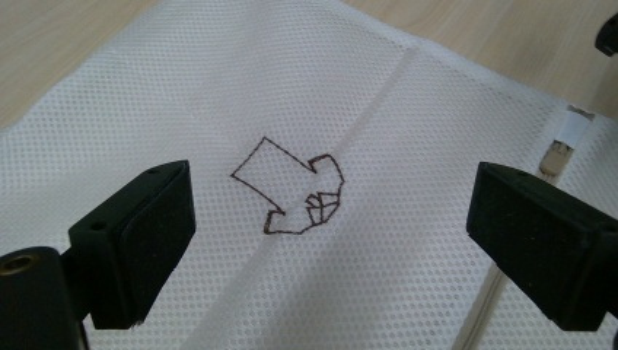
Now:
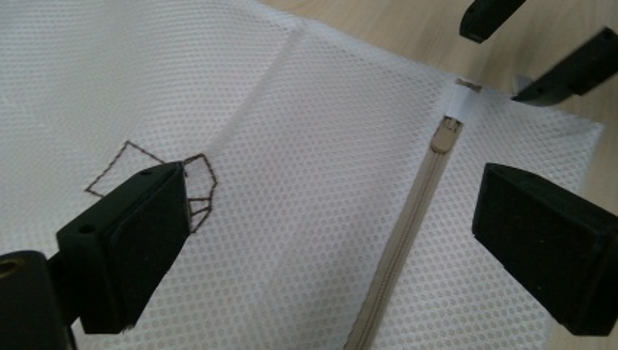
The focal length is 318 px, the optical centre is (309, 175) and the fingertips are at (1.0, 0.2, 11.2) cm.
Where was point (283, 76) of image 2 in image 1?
[400, 90]
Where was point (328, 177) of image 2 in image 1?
[443, 186]
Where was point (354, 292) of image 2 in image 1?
[462, 300]
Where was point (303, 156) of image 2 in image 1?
[419, 165]
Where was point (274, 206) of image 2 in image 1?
[395, 207]
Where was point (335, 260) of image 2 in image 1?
[449, 261]
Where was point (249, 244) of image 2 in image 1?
[374, 237]
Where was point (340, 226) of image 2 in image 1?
[453, 231]
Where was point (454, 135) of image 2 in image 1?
[563, 159]
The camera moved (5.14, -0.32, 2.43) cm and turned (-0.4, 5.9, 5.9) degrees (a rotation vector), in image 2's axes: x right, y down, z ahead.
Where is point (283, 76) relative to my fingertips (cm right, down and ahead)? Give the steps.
Same point in image 1: (400, 90)
Lens distortion: small
Corrected for the turn = (400, 90) rotated by (0.4, -5.9, -5.9) degrees = (357, 82)
Disparity in x = 357 − 283 = 74 px
Pixels from centre = 357 − 309 = 48 px
Depth = (focal length × move right − pixels from centre × move ahead) / disparity = (318 × 5.14 − 48 × 2.43) / 74 = (1634.52 − 116.64) / 74 = 1517.88 / 74 = 20.5 cm
Right of the camera = (x − centre x) × depth / focal length = (283 − 309) × 20.5 / 318 = -1.7 cm
Down from the camera = (y − centre y) × depth / focal length = (76 − 175) × 20.5 / 318 = -6.4 cm
Offset = (right, down, depth) − fingertips = (-1.7, -6.4, 20.5) − (1.0, 0.2, 11.2) = (-2.7, -6.6, 9.3) cm
Between the fingers? no
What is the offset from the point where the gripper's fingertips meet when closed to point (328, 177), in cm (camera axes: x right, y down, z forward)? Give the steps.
Same point in image 1: (443, 186)
Lens distortion: small
Corrected for the turn = (443, 186) rotated by (0.4, -5.9, -5.9) degrees = (406, 172)
Disparity in x = 406 − 328 = 78 px
Pixels from centre = 406 − 309 = 97 px
Depth = (focal length × move right − pixels from centre × move ahead) / disparity = (318 × 5.14 − 97 × 2.43) / 78 = (1634.52 − 235.71) / 78 = 1398.81 / 78 = 17.9 cm
Right of the camera = (x − centre x) × depth / focal length = (328 − 309) × 17.9 / 318 = 1.1 cm
Down from the camera = (y − centre y) × depth / focal length = (177 − 175) × 17.9 / 318 = 0.1 cm
Offset = (right, down, depth) − fingertips = (1.1, 0.1, 17.9) − (1.0, 0.2, 11.2) = (0.1, -0.1, 6.7) cm
Between the fingers? no
